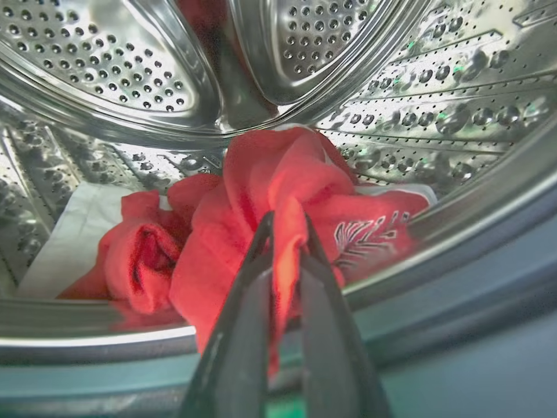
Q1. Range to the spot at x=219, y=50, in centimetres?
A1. 32.0cm

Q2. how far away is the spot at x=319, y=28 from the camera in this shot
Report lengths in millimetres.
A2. 314mm

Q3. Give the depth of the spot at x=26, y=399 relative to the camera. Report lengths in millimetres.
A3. 108mm

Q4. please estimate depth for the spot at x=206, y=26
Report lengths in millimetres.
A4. 300mm

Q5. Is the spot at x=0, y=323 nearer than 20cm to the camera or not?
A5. Yes

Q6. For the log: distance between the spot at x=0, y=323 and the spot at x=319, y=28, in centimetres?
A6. 35.9cm

